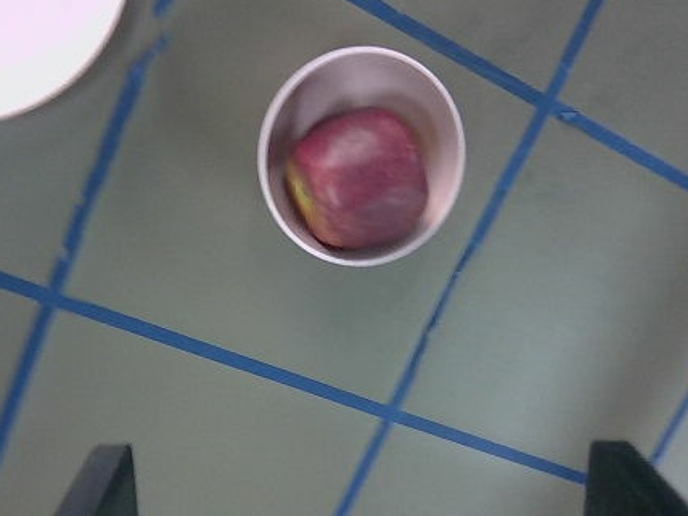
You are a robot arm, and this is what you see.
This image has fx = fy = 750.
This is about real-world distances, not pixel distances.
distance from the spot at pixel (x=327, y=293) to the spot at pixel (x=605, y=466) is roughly 37.6 cm
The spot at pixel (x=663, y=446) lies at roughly 65.4 cm from the camera.
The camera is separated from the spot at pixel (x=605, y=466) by 13.7 cm.
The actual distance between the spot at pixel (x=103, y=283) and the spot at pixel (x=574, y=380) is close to 36.9 cm.
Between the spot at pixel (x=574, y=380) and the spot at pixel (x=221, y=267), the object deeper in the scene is the spot at pixel (x=574, y=380).
